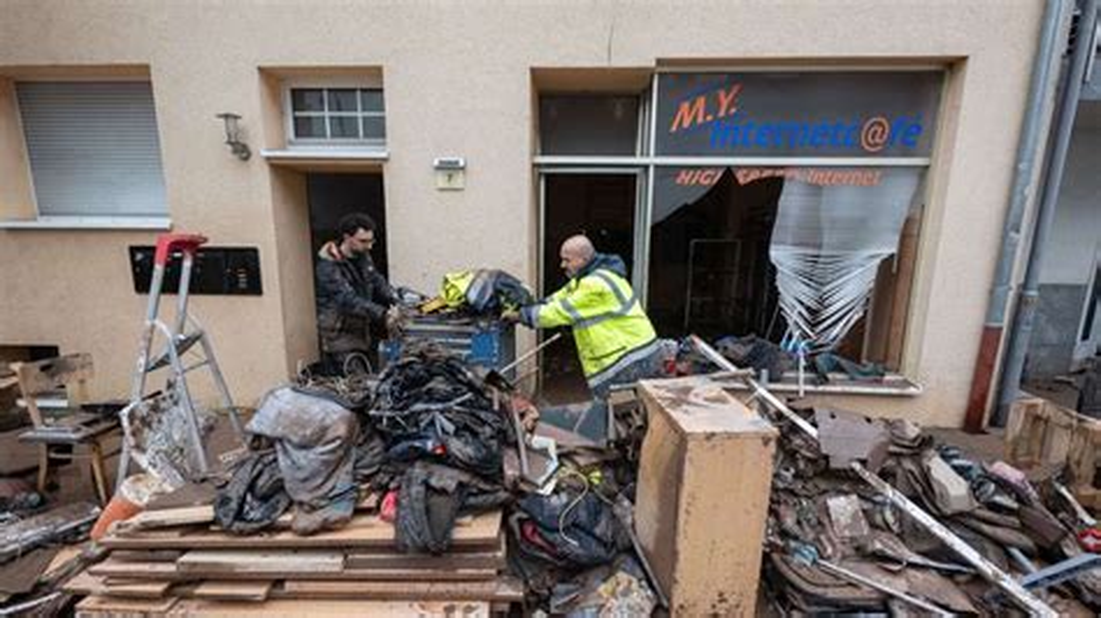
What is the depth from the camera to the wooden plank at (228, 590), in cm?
234.4
